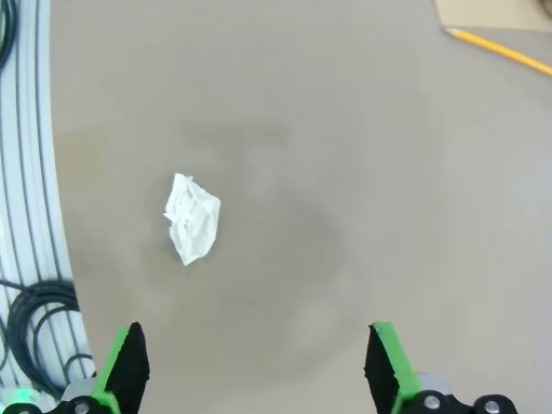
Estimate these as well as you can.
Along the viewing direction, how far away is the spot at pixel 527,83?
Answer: ~32 cm
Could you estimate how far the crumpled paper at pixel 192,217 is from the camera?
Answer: ~29 cm
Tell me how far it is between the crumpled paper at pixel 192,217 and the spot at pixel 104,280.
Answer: ~9 cm
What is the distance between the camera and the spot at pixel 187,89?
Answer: ~29 cm
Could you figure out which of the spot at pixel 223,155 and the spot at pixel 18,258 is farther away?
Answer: the spot at pixel 18,258
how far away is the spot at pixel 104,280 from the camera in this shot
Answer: ~30 cm
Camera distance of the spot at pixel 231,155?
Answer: ~30 cm
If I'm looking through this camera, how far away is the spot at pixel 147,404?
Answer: ~31 cm
